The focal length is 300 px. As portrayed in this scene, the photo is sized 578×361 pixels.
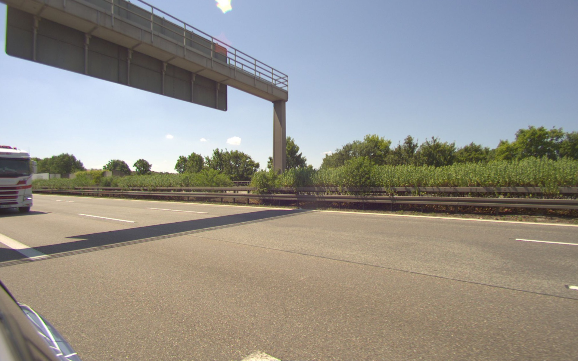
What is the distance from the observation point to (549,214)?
10.5m

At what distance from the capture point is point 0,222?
41.4 ft

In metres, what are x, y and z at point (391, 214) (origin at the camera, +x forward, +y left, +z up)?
(12.74, -4.53, -1.46)

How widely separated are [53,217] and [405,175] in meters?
16.3

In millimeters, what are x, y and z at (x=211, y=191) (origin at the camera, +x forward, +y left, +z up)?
(22863, 5558, -869)

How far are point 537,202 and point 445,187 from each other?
10.3 ft

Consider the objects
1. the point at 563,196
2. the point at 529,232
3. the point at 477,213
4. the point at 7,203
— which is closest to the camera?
the point at 529,232

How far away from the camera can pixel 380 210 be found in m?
14.1

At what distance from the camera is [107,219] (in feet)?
42.3

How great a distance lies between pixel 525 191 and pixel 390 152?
82.0 ft

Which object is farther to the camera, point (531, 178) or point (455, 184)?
point (455, 184)

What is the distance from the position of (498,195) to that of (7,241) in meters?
16.0

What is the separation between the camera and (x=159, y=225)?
10.8 meters

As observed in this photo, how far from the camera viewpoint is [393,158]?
36030mm

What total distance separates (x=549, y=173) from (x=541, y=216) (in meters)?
1.50

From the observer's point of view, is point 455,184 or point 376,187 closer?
point 455,184

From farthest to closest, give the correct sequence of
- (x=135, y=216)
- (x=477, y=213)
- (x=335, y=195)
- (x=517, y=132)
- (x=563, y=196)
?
(x=517, y=132) > (x=335, y=195) > (x=135, y=216) > (x=477, y=213) > (x=563, y=196)

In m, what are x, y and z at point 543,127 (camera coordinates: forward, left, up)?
(26.42, -22.81, 4.43)

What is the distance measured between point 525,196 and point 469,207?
76.1 inches

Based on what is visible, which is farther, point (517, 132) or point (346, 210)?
point (517, 132)

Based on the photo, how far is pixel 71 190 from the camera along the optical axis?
126ft

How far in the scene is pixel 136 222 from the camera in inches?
458

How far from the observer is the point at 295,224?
10412 millimetres
